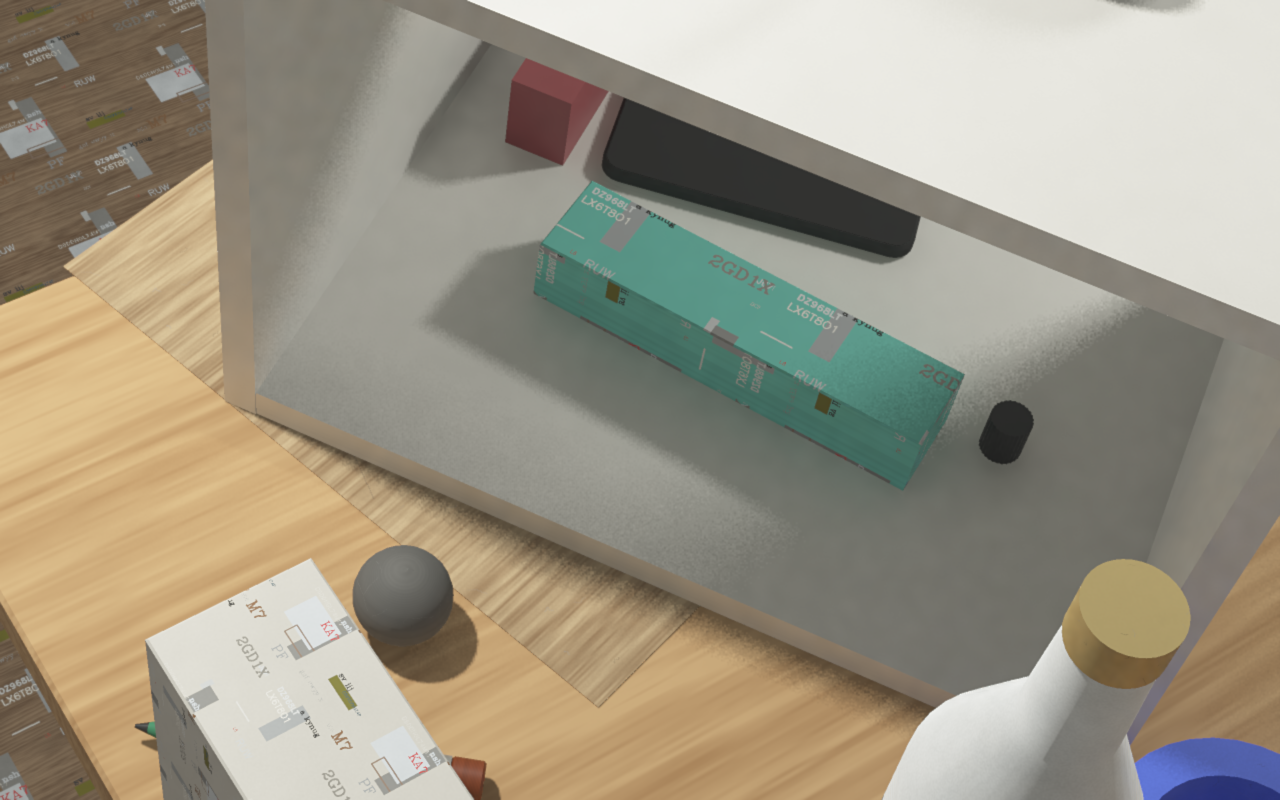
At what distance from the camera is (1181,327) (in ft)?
3.388

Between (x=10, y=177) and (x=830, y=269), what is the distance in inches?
53.12

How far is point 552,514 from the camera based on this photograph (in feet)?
3.067

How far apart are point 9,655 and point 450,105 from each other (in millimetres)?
1002

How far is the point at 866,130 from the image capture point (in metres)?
0.711

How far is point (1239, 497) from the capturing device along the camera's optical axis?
2.461ft

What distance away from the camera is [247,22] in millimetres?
777

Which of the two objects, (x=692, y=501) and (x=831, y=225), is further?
(x=831, y=225)

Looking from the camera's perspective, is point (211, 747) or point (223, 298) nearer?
point (211, 747)

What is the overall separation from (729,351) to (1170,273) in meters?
0.292

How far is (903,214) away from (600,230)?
151mm

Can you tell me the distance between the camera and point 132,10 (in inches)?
91.40

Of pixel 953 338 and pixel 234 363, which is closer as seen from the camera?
pixel 234 363

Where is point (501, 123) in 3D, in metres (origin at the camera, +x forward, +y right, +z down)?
(1.054, -0.064, -0.128)

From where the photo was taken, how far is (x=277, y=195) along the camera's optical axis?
34.56 inches

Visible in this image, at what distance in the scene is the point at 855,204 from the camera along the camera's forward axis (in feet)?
3.415

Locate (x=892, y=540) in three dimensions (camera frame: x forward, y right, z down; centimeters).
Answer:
(94.7, 10.5, 5.8)
